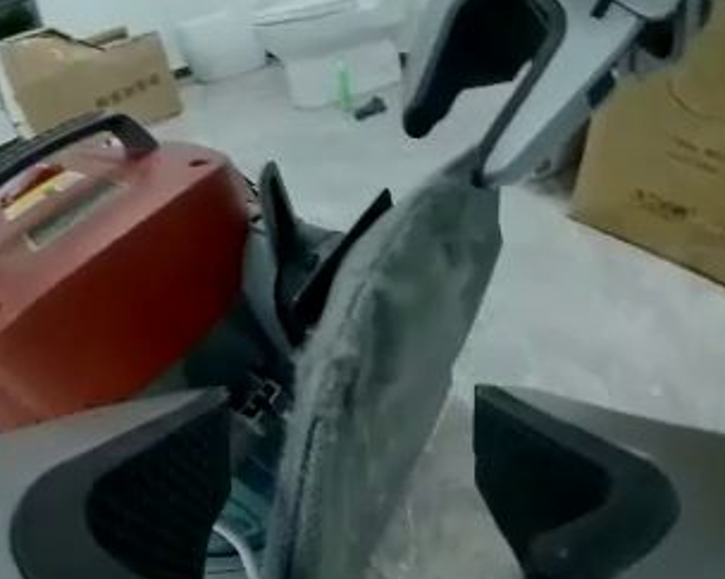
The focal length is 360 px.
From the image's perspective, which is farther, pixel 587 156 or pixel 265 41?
pixel 265 41

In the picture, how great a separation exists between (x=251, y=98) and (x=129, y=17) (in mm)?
1474

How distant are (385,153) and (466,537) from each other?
98.8 centimetres

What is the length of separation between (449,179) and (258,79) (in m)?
2.293

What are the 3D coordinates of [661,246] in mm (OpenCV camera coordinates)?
(619, -64, 622)

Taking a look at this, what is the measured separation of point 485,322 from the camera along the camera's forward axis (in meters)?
0.614

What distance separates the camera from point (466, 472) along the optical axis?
456 mm

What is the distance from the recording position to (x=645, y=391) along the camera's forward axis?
476 mm

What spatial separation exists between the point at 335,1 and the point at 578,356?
1455 mm

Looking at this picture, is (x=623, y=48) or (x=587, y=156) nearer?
(x=623, y=48)

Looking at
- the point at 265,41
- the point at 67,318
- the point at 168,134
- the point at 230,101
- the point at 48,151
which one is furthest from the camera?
the point at 230,101

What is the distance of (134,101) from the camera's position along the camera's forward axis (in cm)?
146.7

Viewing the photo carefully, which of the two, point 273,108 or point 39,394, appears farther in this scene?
point 273,108

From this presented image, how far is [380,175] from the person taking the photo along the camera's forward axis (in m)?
0.982

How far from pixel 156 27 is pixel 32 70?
1390 millimetres

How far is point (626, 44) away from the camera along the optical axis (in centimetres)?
9.9

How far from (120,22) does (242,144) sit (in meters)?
1.945

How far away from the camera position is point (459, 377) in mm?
552

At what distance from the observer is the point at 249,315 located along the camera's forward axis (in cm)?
19.0

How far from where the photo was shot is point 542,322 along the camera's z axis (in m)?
0.593

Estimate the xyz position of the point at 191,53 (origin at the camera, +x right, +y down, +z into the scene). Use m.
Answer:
(-1.188, -1.579, 1.979)

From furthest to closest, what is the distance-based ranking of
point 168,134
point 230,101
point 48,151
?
point 230,101 → point 168,134 → point 48,151

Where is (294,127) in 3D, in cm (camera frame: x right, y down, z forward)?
(-27.1, -63.3, 130.2)
